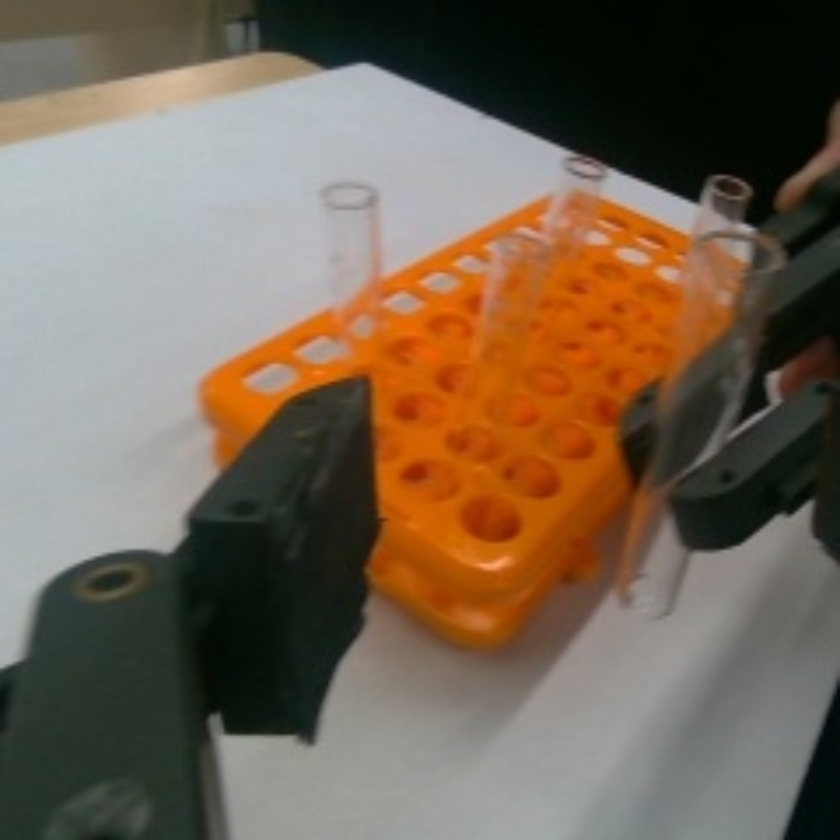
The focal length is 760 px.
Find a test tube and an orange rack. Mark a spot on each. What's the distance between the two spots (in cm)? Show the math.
Test tube: pixel (705, 414), depth ≈ 14.2 cm
Orange rack: pixel (498, 502), depth ≈ 22.7 cm
Difference in the image plane ≈ 4.8 cm
Depth difference = 22.7 - 14.2 = 8.5 cm
Total distance = sqrt(difference in the image plane^2 + depth difference^2) = sqrt(4.8^2 + 8.5^2) = 9.8 cm
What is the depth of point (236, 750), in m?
0.208
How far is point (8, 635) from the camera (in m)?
0.220
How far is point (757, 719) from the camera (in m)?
0.243
